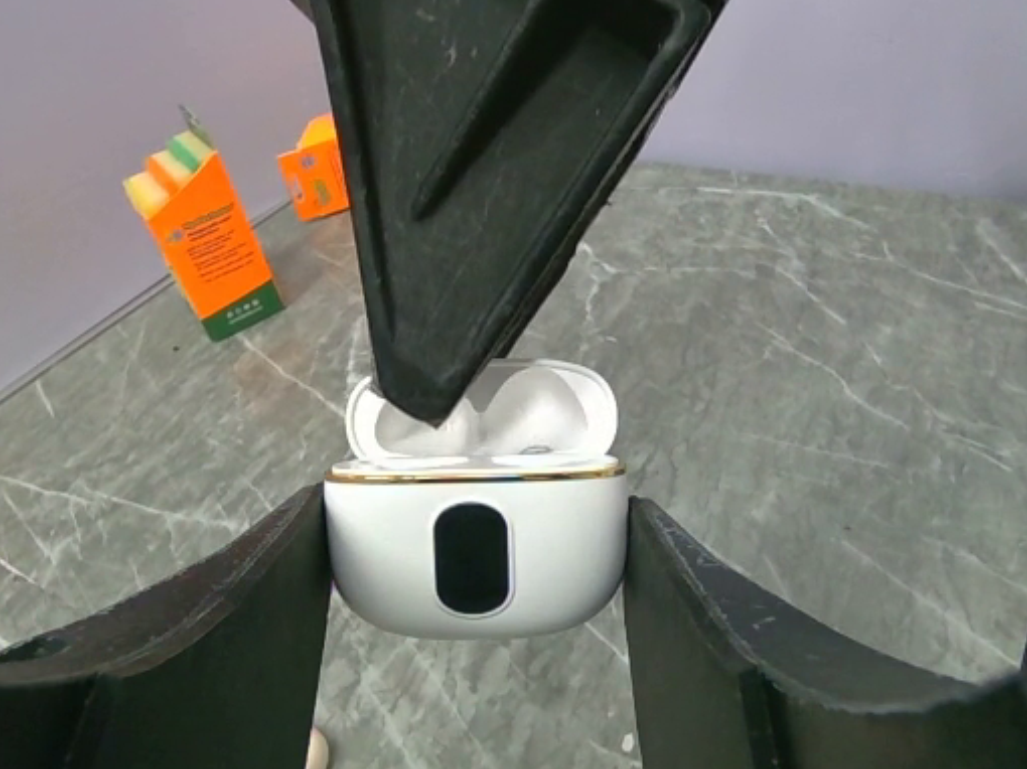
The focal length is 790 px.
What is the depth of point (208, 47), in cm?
72.3
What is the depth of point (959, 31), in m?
0.581
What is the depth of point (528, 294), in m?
0.135
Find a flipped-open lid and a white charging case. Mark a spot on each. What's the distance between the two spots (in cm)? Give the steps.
Flipped-open lid: pixel (526, 409), depth ≈ 14.3 cm
White charging case: pixel (476, 526), depth ≈ 12.9 cm
Difference across the image ≈ 2.1 cm
Depth difference = 14.3 - 12.9 = 1.4 cm
Distance = √(difference across the image² + depth difference²) = √(2.1² + 1.4²) = 2.5 cm
